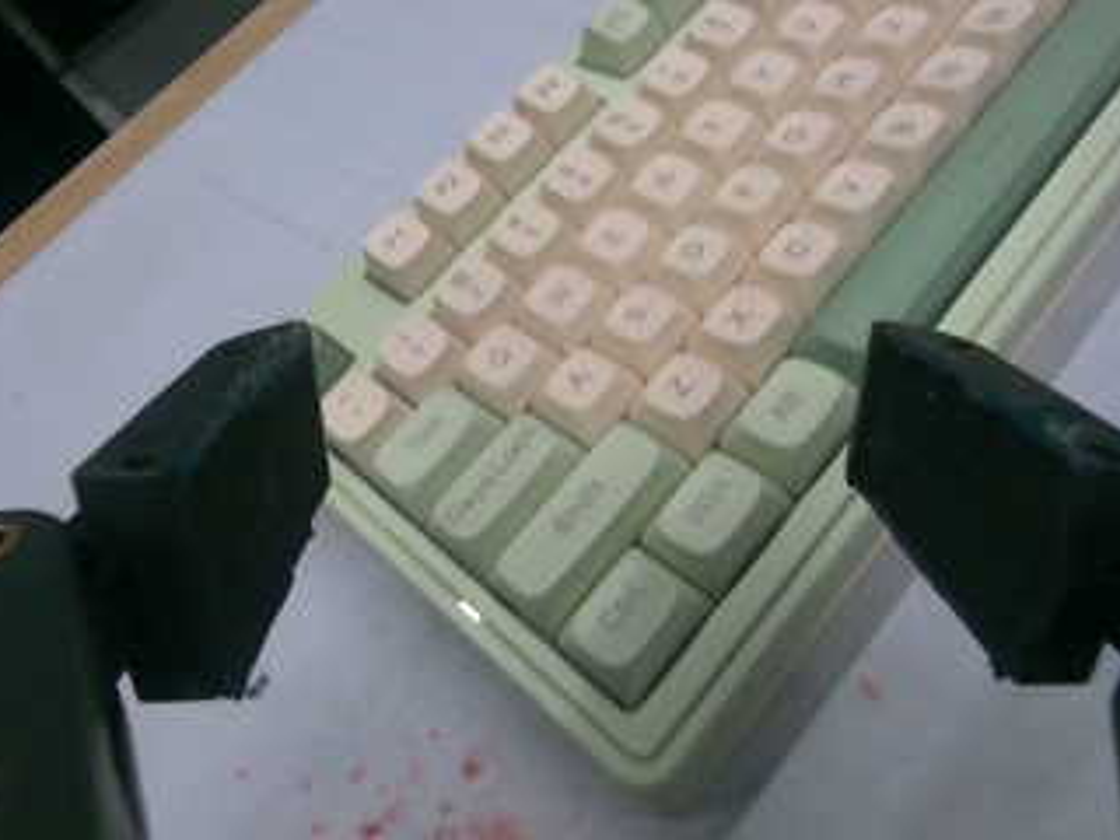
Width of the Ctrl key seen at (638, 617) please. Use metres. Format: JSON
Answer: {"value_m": 0.022}
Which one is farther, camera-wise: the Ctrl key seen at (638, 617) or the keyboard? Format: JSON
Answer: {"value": "keyboard"}
